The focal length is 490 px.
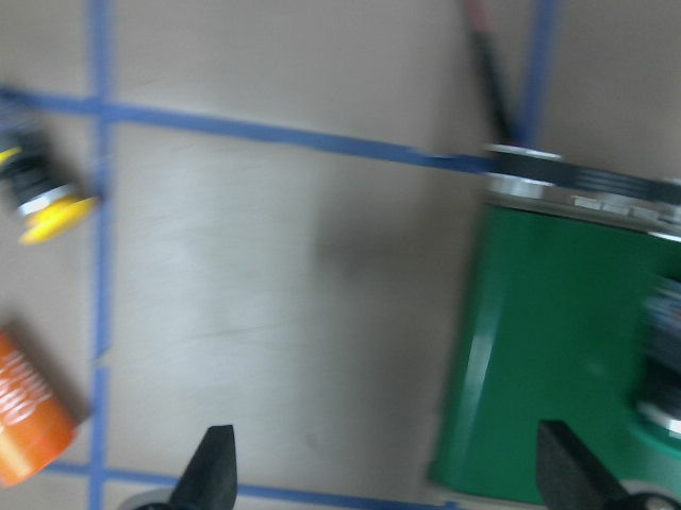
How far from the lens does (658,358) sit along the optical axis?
0.242m

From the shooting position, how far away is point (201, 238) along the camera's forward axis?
11.49 inches

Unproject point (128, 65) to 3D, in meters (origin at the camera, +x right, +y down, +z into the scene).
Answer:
(-0.117, -0.104, 0.267)

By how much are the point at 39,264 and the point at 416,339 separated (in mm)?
232

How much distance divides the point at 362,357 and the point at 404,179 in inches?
4.54

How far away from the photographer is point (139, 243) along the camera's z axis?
291 millimetres

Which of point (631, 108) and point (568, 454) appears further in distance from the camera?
point (631, 108)

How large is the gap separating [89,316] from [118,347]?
0.026 metres

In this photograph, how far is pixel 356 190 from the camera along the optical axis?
289 mm

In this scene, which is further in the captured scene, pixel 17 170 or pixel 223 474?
pixel 17 170

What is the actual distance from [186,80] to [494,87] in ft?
0.560

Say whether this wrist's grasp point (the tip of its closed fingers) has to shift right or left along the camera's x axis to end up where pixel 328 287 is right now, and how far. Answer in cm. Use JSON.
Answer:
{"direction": "left", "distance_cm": 2.2}

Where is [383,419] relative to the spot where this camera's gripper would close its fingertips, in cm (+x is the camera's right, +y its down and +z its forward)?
(1.4, 5.0, 16.5)

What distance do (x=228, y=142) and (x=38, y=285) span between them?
0.470 feet

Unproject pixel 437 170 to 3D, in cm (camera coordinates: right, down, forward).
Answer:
(5.5, -5.1, 28.8)

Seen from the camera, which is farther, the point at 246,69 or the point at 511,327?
the point at 246,69

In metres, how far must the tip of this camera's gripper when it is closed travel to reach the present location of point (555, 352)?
0.119

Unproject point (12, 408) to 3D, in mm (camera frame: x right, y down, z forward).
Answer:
(-181, 83, 268)

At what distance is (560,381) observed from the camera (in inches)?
9.49

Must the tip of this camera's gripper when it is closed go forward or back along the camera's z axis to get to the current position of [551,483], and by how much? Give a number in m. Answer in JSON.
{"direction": "back", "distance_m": 0.026}

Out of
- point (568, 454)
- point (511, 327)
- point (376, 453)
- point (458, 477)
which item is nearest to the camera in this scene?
point (568, 454)

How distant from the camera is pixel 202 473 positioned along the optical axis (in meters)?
0.118

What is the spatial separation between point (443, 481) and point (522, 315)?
0.101 meters

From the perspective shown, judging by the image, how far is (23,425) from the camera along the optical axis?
10.70 inches

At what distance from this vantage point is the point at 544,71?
276 mm

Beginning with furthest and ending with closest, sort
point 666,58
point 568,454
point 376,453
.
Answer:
point 376,453, point 666,58, point 568,454

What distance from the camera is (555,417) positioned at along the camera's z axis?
0.806ft
